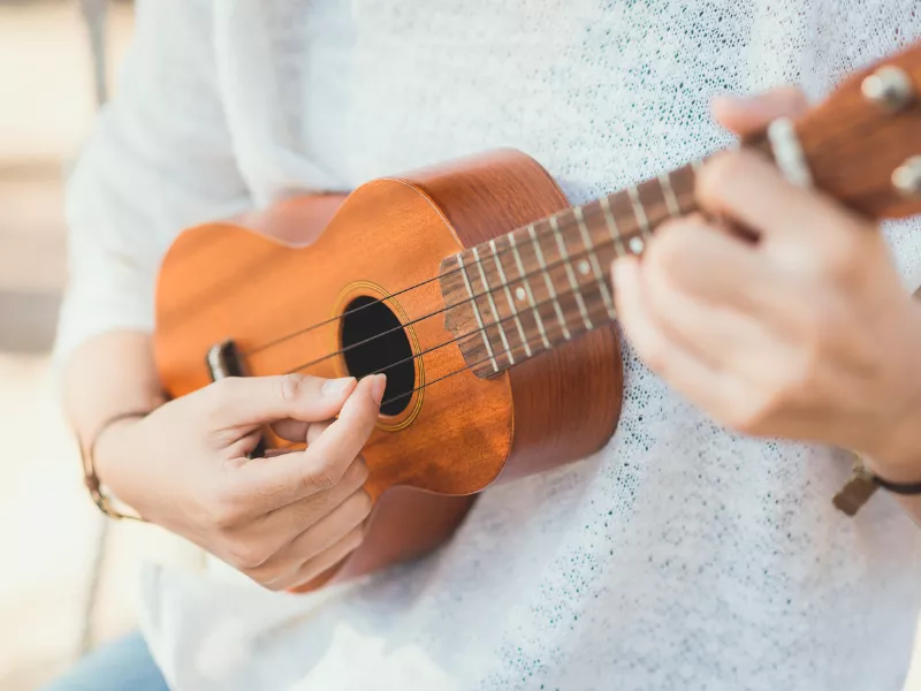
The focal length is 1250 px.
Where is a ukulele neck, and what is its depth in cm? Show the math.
Location: (553, 273)
Edge pixels: (456, 340), (698, 165)
Size in the image = sqrt((698 - 456)**2 + (340 - 165)**2) = 299 px
Actual size ~ 10.0 cm
Depth = focal length * actual size / size in the image = 1250 * 10.0 / 299 = 41.8 cm
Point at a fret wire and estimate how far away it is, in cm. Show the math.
Location: (510, 297)
Edge pixels: (491, 240), (530, 356)
Size in the image = sqrt((530 - 491)**2 + (356 - 240)**2) = 122 px
Actual size ~ 4.3 cm
Depth = focal length * actual size / size in the image = 1250 * 4.3 / 122 = 44.1 cm
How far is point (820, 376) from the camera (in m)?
0.349
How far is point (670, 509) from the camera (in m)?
0.474
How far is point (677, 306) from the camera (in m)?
0.361
